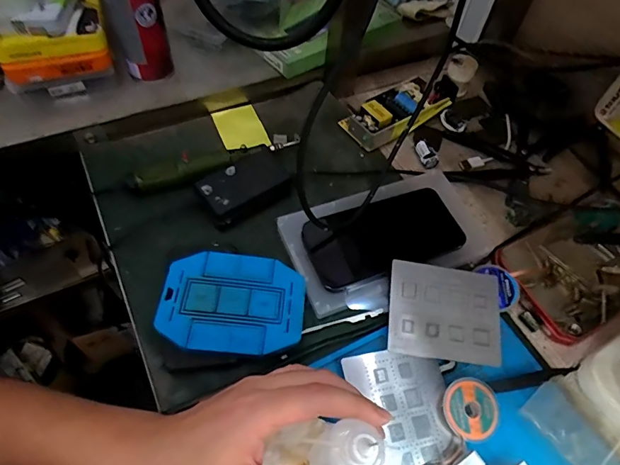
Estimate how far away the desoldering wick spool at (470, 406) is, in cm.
32.4
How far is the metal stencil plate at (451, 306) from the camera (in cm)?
36.2
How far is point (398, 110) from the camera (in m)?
0.49
